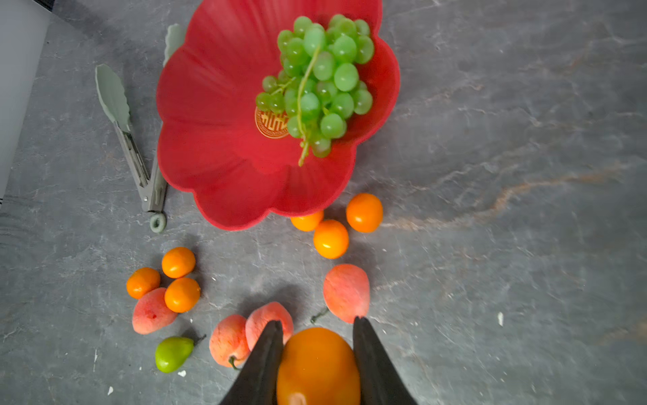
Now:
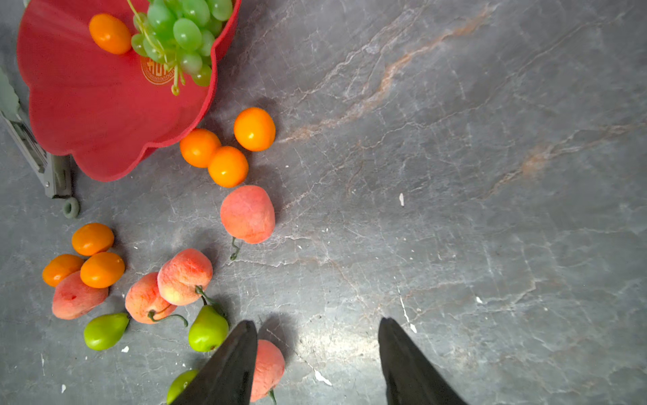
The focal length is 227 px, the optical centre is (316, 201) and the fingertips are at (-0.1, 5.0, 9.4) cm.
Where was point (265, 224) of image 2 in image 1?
[365, 310]
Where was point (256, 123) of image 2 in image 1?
[369, 210]
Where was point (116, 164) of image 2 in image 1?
[233, 215]
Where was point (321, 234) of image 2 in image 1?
[409, 326]
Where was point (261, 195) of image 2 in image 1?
[365, 281]
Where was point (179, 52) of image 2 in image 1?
[313, 132]
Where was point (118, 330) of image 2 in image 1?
[184, 356]
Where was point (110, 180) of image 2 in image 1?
[226, 228]
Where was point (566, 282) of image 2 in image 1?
out of view
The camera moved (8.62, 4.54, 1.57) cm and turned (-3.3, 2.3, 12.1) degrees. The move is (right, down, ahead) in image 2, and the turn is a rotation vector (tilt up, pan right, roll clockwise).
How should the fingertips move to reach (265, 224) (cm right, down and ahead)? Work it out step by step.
Same point in image 1: (365, 310)
Lens distortion: small
With the camera's turn undone = (365, 310) rotated by (3.3, -2.3, -12.1) degrees = (374, 282)
Disparity in x = 374 − 265 = 109 px
Pixels from centre = 374 − 316 = 58 px
Depth = (focal length × move right − pixels from centre × move ahead) ÷ disparity = (227 × 8.62 − 58 × 1.57) ÷ 109 = (1956.74 − 91.06) ÷ 109 = 1865.68 ÷ 109 = 17.1 cm
Right of the camera = (x − centre x) × depth ÷ focal length = (265 − 316) × 17.1 ÷ 227 = -3.8 cm
Down from the camera = (y − centre y) × depth ÷ focal length = (224 − 201) × 17.1 ÷ 227 = 1.7 cm
Offset = (right, down, depth) − fingertips = (-3.8, 1.7, 17.1) − (-0.1, 5.0, 9.4) = (-3.7, -3.3, 7.7) cm
If I closed now, would that point be between the fingertips? no
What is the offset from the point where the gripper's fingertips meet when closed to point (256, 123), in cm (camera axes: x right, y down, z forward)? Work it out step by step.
Same point in image 1: (369, 210)
Lens distortion: small
With the camera's turn undone = (369, 210) rotated by (3.3, -2.3, -12.1) degrees = (359, 187)
Disparity in x = 359 − 256 = 103 px
Pixels from centre = 359 − 316 = 43 px
Depth = (focal length × move right − pixels from centre × move ahead) ÷ disparity = (227 × 8.62 − 43 × 1.57) ÷ 103 = (1956.74 − 67.51) ÷ 103 = 1889.23 ÷ 103 = 18.3 cm
Right of the camera ≈ -4.8 cm
Down from the camera ≈ -5.9 cm
Offset = (right, down, depth) − fingertips = (-4.8, -5.9, 18.3) − (-0.1, 5.0, 9.4) = (-4.7, -10.9, 8.9) cm
If I closed now, would that point be between the fingertips? no
